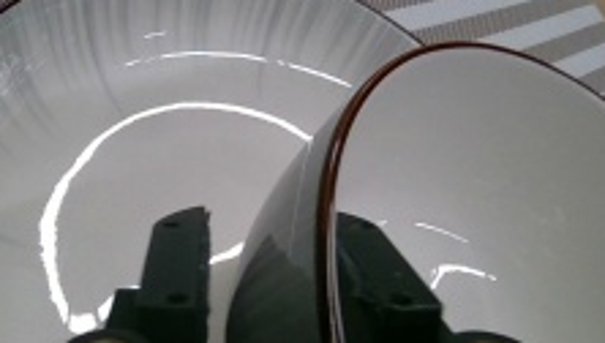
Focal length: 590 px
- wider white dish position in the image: 42,213
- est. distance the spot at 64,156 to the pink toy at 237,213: Not in view.
